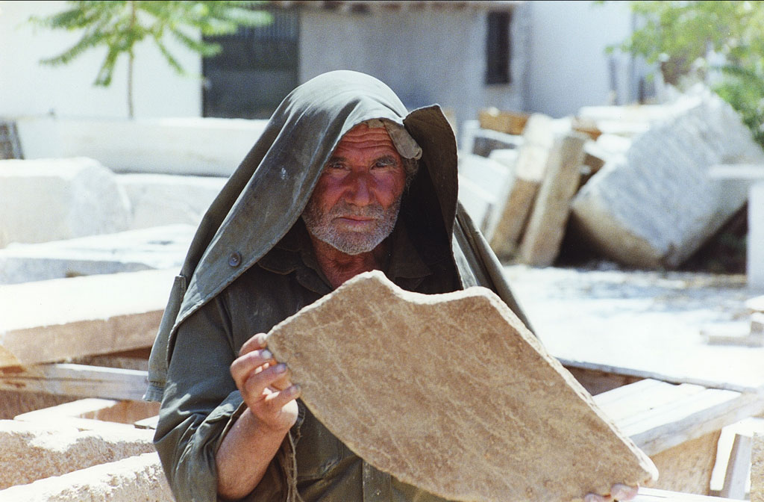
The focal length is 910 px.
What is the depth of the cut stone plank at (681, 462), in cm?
344.3
